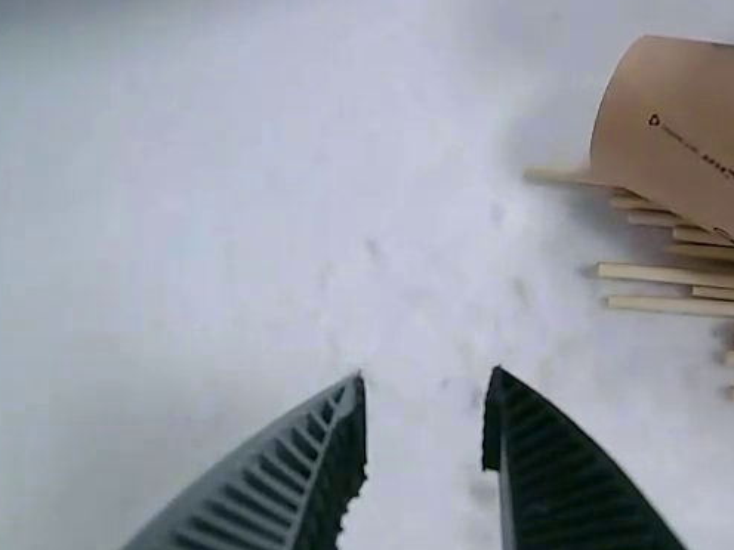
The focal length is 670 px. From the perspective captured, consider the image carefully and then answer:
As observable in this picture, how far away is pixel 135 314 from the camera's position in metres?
0.277

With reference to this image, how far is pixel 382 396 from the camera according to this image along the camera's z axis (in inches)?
9.66

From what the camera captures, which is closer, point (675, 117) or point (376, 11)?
point (675, 117)

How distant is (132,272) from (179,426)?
67 mm

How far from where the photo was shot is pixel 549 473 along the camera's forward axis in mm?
102

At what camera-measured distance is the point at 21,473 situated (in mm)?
272

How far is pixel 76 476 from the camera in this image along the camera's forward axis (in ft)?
0.875

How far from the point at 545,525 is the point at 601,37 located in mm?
222

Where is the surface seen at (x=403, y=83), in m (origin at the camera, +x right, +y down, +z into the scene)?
(0.015, -0.079, 0.274)

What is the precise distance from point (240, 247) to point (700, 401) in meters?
0.178

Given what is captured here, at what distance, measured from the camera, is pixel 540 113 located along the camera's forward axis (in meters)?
0.258

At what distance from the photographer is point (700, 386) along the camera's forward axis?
0.735ft

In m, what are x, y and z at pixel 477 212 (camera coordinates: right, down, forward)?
(0.042, -0.024, 0.254)

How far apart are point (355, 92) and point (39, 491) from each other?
0.661 ft

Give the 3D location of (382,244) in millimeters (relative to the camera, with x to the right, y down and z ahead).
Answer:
(6, -12, 259)

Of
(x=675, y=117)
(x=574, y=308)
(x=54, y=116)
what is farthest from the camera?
(x=54, y=116)

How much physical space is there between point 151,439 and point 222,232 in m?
0.084

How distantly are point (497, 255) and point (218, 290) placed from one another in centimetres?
11.1

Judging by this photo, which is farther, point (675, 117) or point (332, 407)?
point (675, 117)

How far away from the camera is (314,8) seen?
0.293m

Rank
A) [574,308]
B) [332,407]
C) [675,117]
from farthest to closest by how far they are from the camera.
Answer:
[574,308] → [675,117] → [332,407]

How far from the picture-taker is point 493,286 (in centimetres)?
24.6
